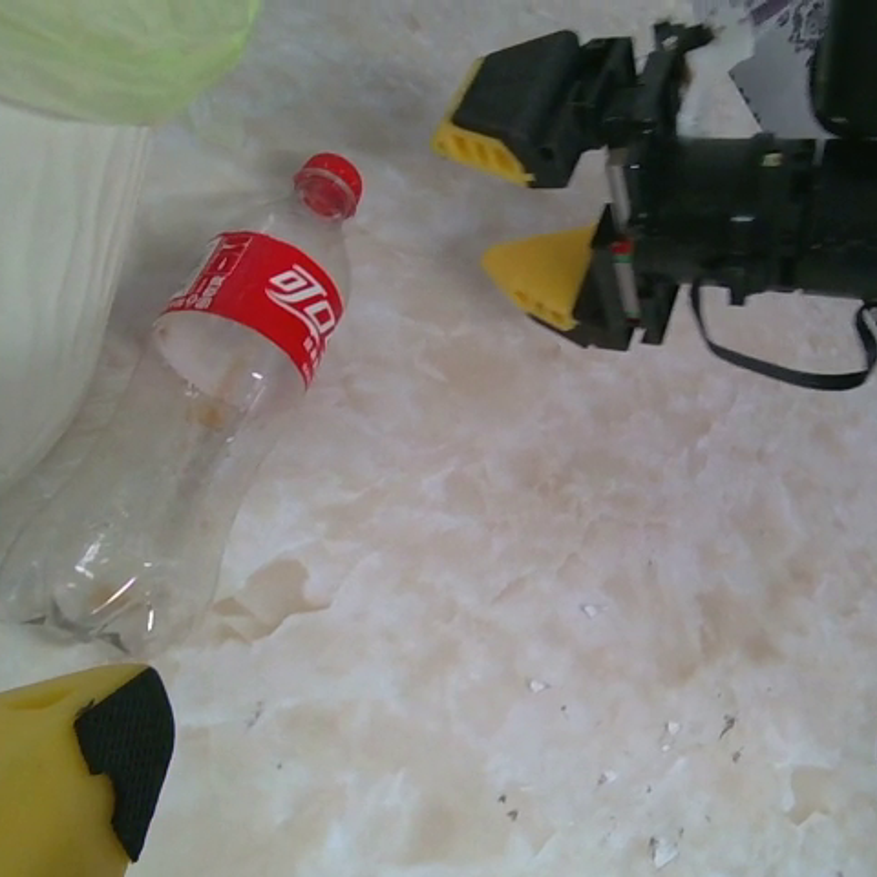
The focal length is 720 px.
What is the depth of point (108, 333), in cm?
30.0
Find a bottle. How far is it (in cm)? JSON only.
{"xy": [116, 565], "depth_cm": 26.8}
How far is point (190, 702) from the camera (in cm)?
26.3
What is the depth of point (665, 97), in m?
0.267
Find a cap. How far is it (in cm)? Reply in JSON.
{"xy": [331, 169], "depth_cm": 33.9}
